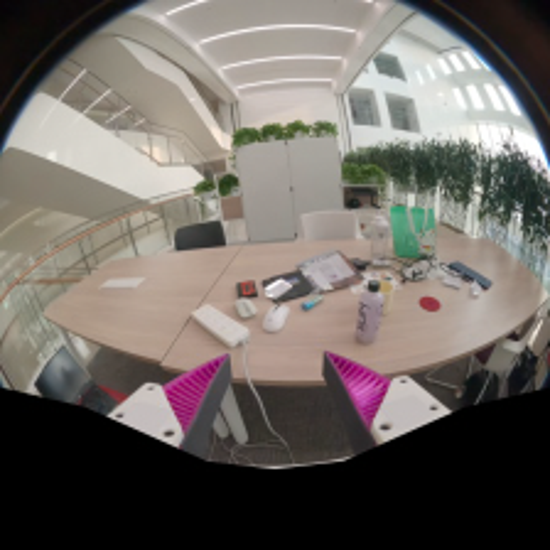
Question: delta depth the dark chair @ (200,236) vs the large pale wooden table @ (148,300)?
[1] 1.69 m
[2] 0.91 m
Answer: [2] 0.91 m

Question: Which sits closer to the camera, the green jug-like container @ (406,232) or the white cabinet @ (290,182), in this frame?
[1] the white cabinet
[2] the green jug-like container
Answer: [2] the green jug-like container

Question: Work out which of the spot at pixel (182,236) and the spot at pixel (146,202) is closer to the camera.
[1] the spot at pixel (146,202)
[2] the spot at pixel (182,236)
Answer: [2] the spot at pixel (182,236)

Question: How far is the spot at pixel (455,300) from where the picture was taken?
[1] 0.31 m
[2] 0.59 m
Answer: [2] 0.59 m

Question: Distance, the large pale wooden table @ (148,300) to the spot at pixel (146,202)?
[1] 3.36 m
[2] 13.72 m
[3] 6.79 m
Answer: [1] 3.36 m

